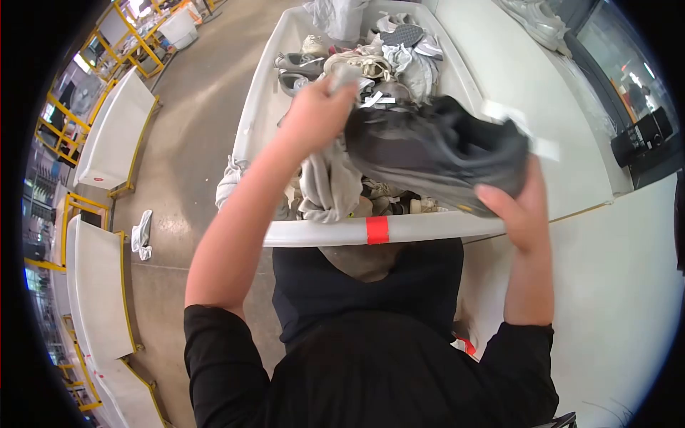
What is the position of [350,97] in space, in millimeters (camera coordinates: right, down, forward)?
(-12, -160, 252)

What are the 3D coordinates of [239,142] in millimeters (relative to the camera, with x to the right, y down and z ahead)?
(-354, -232, 546)

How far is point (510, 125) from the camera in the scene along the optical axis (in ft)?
0.557

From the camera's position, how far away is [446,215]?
0.479m

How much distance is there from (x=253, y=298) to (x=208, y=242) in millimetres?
1209

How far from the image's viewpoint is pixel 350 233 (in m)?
0.488

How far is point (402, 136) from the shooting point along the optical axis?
24.5 cm

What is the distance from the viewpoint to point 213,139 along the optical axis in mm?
1374

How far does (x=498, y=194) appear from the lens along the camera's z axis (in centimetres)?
19.4

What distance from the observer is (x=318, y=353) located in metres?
0.527

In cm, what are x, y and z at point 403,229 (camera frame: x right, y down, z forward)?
(9.8, 1.7, 47.8)

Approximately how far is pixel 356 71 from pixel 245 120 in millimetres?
478

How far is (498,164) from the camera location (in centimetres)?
18.1

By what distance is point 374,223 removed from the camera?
0.487 m
